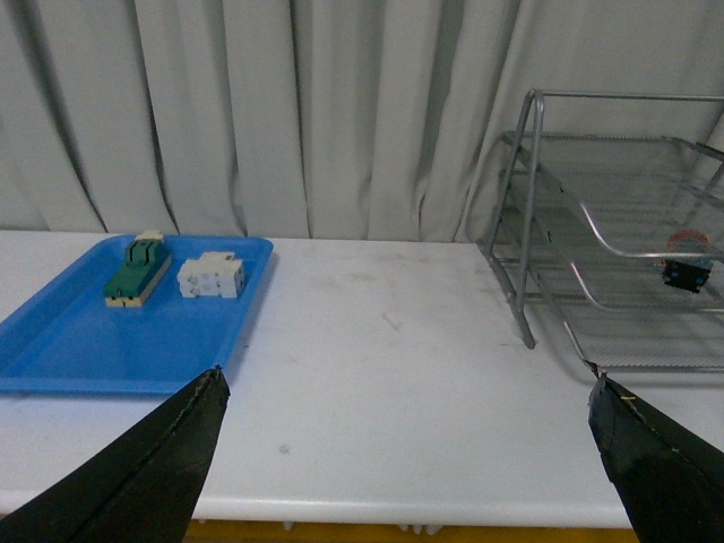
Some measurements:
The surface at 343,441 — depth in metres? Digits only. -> 0.403
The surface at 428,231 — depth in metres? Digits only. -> 0.733
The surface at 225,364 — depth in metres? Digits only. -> 0.442
